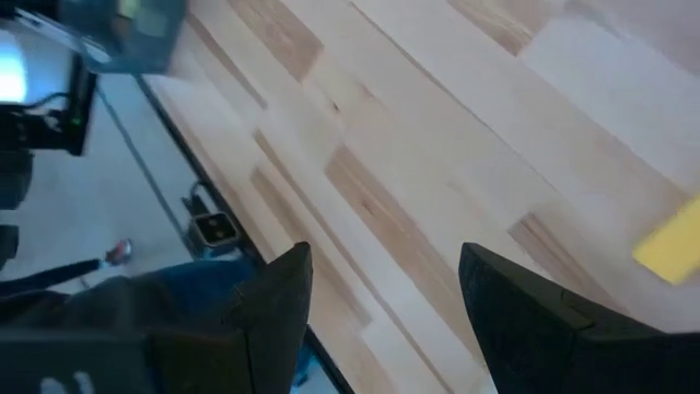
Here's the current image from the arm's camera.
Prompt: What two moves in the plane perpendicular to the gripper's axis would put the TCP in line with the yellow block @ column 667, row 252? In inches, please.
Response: The sideways and vertical offset from the gripper's axis to the yellow block @ column 667, row 252 is 6.3 inches right and 1.5 inches down.

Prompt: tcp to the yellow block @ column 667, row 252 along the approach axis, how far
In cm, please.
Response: Roughly 7.4 centimeters ahead of the tips.

